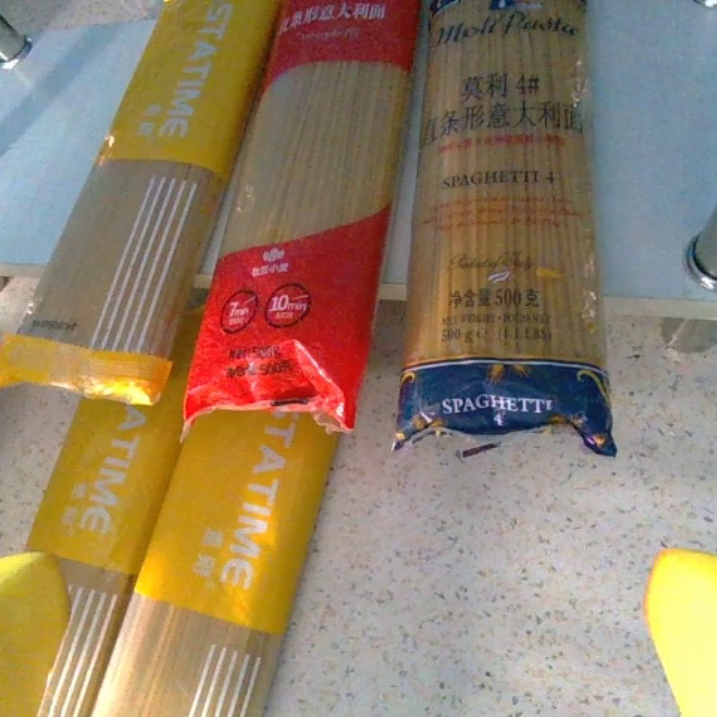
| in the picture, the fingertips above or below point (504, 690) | above |
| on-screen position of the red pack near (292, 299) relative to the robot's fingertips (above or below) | above |
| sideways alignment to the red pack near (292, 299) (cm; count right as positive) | -2.5 |
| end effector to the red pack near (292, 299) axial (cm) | 16.2 |
